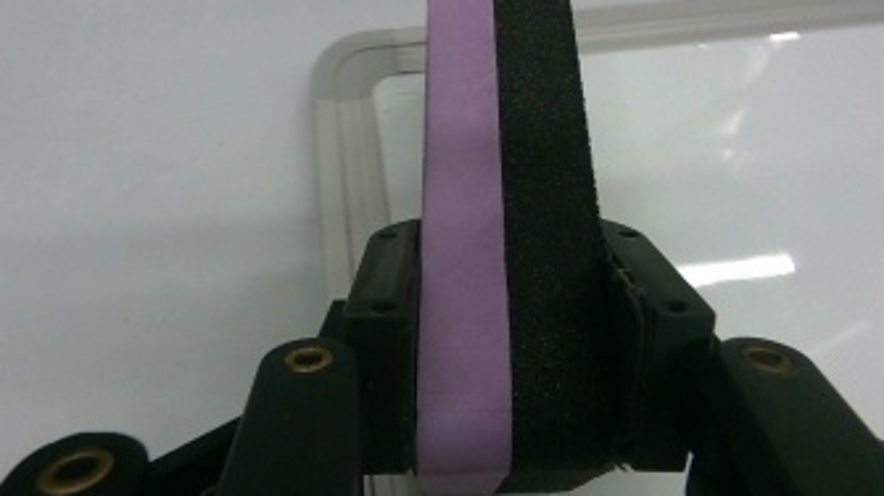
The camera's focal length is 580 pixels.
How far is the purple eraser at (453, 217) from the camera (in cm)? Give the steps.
Actual size ≈ 1.2 cm
Edges: (423, 217), (502, 217)
Size in the image = 502 - 423 = 79 px
Depth = focal length × actual size / size in the image = 580 × 1.2 / 79 = 8.8 cm
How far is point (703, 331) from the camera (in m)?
0.073
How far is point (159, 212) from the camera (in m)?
0.159
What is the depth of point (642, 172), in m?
0.153
